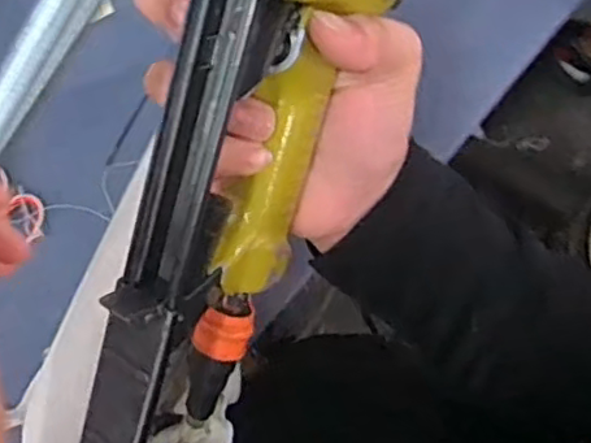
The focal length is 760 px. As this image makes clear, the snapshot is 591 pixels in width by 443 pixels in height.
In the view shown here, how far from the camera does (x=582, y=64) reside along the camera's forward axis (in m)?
1.676

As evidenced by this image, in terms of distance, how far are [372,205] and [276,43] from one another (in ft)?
0.359

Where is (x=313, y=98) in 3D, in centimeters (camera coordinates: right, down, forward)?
(0.6, -5.1, 31.5)

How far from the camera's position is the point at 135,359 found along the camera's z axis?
282mm

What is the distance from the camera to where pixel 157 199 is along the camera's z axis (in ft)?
0.897

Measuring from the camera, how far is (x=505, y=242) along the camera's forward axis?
1.317 ft

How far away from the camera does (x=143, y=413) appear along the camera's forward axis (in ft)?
0.951

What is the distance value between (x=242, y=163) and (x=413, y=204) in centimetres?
9.9

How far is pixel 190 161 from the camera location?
274 mm

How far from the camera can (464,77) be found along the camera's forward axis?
36.19 inches

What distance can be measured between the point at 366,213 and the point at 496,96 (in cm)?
60.7

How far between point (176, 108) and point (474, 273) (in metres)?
0.195

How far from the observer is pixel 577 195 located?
170.6 cm

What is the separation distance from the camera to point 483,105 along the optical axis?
3.021 ft

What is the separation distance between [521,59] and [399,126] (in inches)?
25.10

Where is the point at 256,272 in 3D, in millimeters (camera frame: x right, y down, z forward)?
(-18, 22, 331)

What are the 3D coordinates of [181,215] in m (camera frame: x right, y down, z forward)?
(-0.043, -0.002, 0.282)
